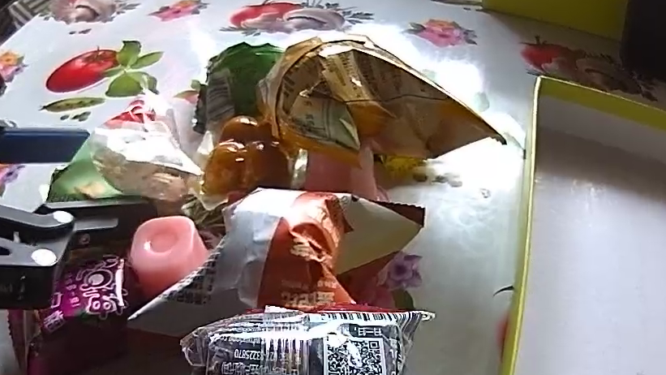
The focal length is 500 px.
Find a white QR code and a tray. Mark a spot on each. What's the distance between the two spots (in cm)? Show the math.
White QR code: pixel (354, 362), depth: about 10.3 cm
Tray: pixel (664, 355), depth: about 16.6 cm
Gap in the image plane: about 14.5 cm
Depth gap = 16.6 - 10.3 = 6.3 cm
Total distance = sqrt(gap in the image plane^2 + depth gap^2) = sqrt(14.5^2 + 6.3^2) = 15.8 cm
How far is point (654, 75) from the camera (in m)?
0.316
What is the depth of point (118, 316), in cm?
17.2
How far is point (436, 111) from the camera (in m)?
0.193
